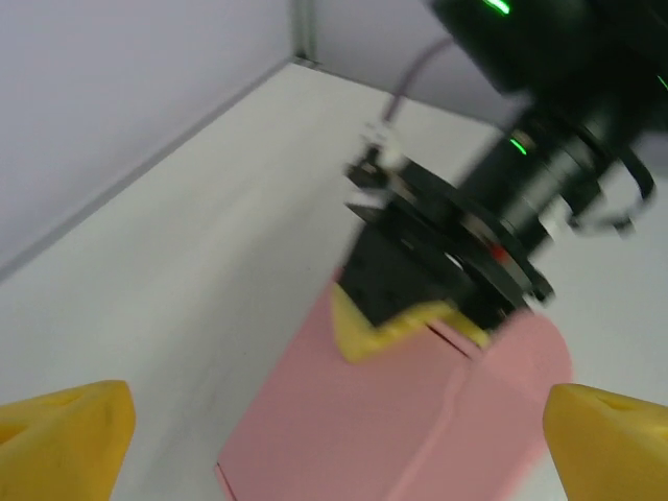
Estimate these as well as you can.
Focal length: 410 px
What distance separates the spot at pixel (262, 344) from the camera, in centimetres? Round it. 39 cm.
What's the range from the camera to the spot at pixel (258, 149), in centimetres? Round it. 56 cm.
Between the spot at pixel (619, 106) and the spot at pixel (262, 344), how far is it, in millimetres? 322 mm.
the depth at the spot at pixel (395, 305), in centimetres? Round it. 18 cm.
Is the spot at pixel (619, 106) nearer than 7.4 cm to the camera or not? No.
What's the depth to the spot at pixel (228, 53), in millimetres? 641 mm.
